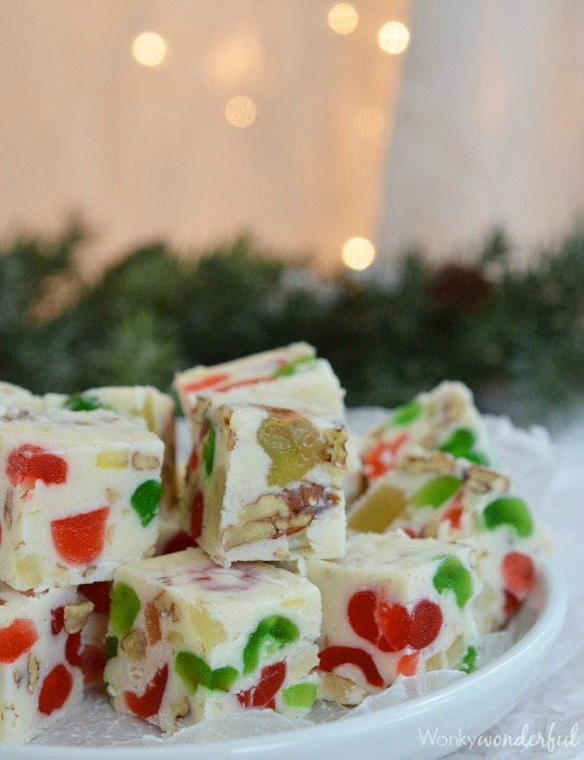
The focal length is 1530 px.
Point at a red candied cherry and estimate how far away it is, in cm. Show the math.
Pixel: (80, 536)
Opposite edges: (58, 554), (108, 512)
Apparent span = sqrt((108 - 58)**2 + (554 - 512)**2) = 65 px
Real span ~ 1.1 cm
Depth = focal length * real span / apparent span = 1530 * 1.1 / 65 = 25.9 cm
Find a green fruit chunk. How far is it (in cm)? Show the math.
Pixel: (290, 447)
Opposite edges: (283, 413), (296, 480)
Apparent span = sqrt((296 - 283)**2 + (480 - 413)**2) = 68 px
Real span ~ 1.2 cm
Depth = focal length * real span / apparent span = 1530 * 1.2 / 68 = 27.0 cm
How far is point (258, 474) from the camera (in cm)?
27.0
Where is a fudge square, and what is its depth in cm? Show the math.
Pixel: (211, 638)
Opposite edges: (107, 640), (316, 638)
Apparent span = sqrt((316 - 107)**2 + (640 - 638)**2) = 209 px
Real span ~ 3.5 cm
Depth = focal length * real span / apparent span = 1530 * 3.5 / 209 = 25.6 cm
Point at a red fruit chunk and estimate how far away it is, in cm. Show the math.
Pixel: (350, 659)
Opposite edges: (321, 652), (380, 674)
Apparent span = sqrt((380 - 321)**2 + (674 - 652)**2) = 63 px
Real span ~ 1.1 cm
Depth = focal length * real span / apparent span = 1530 * 1.1 / 63 = 26.7 cm
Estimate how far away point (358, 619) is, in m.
0.268
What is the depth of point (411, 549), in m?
0.276
